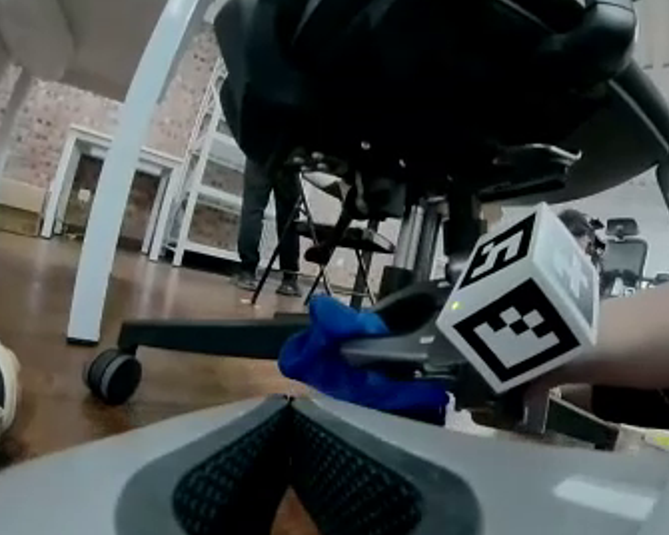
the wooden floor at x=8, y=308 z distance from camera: 0.374 meters
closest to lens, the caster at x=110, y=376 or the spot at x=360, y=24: the spot at x=360, y=24
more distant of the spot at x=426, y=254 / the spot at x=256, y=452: the spot at x=426, y=254
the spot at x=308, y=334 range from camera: 0.275 meters
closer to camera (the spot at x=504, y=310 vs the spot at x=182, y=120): the spot at x=504, y=310
